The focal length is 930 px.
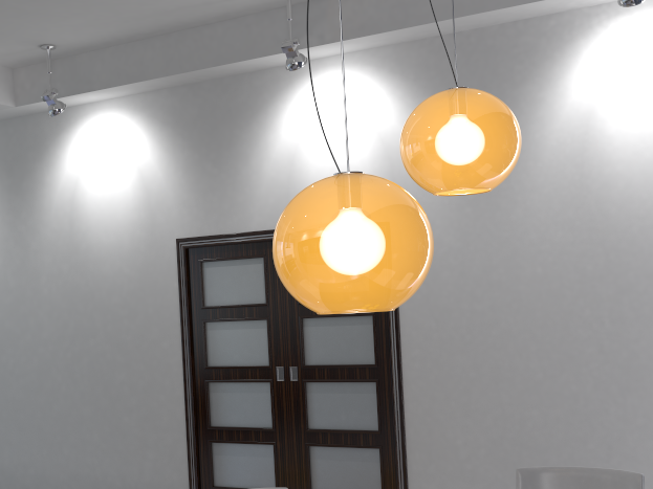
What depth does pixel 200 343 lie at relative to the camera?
6884 millimetres

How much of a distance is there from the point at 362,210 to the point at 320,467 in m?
4.79

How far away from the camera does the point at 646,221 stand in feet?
18.1

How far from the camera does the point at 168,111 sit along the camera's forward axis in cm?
704

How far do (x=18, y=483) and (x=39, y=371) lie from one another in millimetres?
1001

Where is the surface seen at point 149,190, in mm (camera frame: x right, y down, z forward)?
(-1359, -418, 7101)

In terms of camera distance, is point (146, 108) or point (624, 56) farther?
point (146, 108)

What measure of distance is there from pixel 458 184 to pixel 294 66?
11.0ft

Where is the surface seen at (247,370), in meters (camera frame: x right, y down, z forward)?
(-0.57, 0.91, 6.70)

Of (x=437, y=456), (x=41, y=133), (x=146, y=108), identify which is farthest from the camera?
(x=41, y=133)

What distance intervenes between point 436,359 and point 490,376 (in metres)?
0.36

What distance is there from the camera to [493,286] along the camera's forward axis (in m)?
5.90

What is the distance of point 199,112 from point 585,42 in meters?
2.76

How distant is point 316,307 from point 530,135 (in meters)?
4.10

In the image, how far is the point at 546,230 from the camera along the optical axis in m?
5.77

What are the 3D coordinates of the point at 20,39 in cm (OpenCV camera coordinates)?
(-217, -145, 657)

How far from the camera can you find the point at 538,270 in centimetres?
578

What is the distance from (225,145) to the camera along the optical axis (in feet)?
22.3

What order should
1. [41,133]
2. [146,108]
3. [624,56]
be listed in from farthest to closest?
[41,133] → [146,108] → [624,56]

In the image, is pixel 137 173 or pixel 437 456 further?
pixel 137 173

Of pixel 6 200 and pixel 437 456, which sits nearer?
pixel 437 456

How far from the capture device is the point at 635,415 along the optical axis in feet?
18.1

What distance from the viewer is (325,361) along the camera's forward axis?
6444 millimetres
